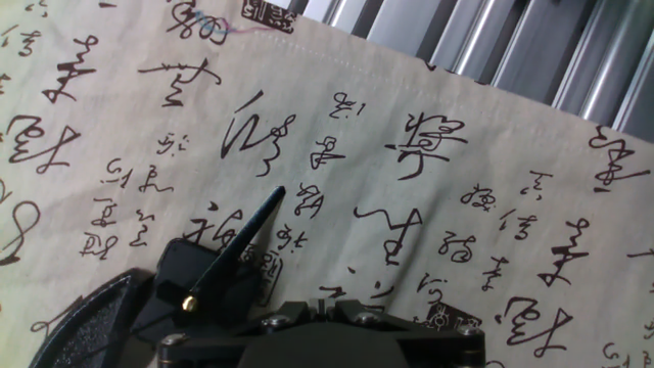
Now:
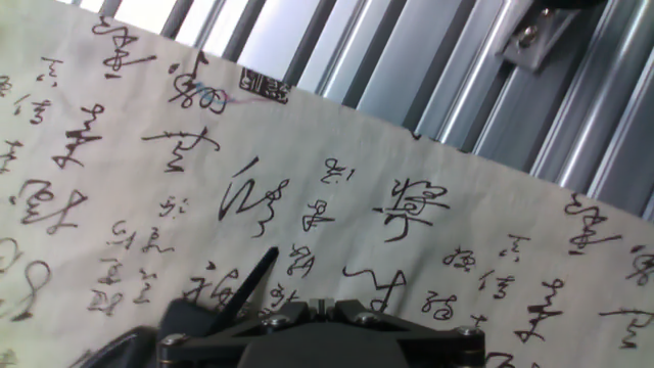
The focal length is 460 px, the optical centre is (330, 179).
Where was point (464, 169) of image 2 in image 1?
[482, 102]
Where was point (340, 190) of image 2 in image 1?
[351, 126]
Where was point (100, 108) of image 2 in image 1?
[94, 40]
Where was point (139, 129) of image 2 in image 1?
[135, 61]
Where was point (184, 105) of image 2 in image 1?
[183, 36]
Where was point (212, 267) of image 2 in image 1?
[214, 207]
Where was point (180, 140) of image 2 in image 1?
[179, 73]
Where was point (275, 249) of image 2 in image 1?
[281, 189]
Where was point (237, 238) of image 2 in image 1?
[241, 177]
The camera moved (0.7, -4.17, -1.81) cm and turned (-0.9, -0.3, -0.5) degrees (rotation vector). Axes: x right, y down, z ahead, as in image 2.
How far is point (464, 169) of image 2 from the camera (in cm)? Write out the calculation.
In image 1: (482, 102)
Lens distortion: small
Without the rotation = (482, 102) rotated by (0.9, 0.3, 0.5) degrees = (486, 96)
Parallax in y = 96 - 169 = -73 px
Pixels from centre = 96 - 179 = -83 px
Depth = (focal length × move down - pixels from centre × move ahead) / parallax = (460 × (-4.17) - (-83) × (-1.81)) / (-73) = (-1918.2 - 150.23) / (-73) = -2068.43 / (-73) = 28.3 cm
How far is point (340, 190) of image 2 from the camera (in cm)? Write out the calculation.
In image 1: (351, 126)
Lens distortion: small
Without the rotation = (351, 126) rotated by (0.9, 0.3, 0.5) degrees = (354, 119)
Parallax in y = 119 - 190 = -71 px
Pixels from centre = 119 - 179 = -60 px
Depth = (focal length × move down - pixels from centre × move ahead) / parallax = (460 × (-4.17) - (-60) × (-1.81)) / (-71) = (-1918.2 - 108.6) / (-71) = -2026.8 / (-71) = 28.5 cm
